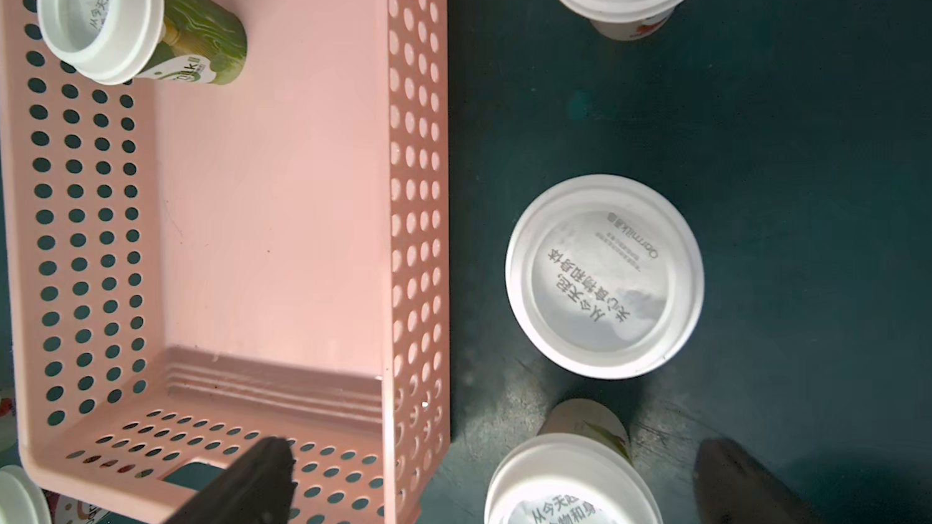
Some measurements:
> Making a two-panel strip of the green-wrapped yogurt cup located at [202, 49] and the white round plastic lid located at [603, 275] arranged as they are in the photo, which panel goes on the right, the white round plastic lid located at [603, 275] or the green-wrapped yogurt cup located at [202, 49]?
the white round plastic lid
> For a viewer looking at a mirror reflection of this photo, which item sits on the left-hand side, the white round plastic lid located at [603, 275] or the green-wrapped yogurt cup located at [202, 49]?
the white round plastic lid
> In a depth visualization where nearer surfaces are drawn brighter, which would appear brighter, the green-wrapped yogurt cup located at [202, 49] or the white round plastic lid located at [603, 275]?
the white round plastic lid
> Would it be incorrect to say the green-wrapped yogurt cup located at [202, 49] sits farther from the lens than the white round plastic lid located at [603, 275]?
no
